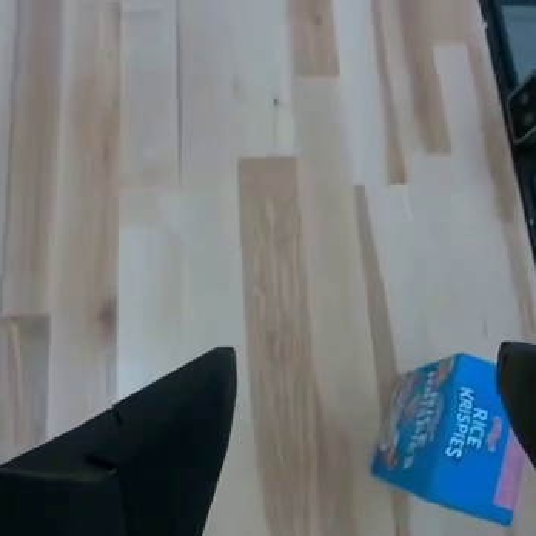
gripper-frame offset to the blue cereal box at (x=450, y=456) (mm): 51 right / 104 down / 98 forward
